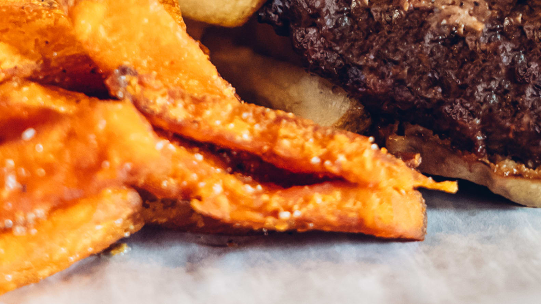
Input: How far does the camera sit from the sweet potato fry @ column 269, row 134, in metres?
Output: 0.220
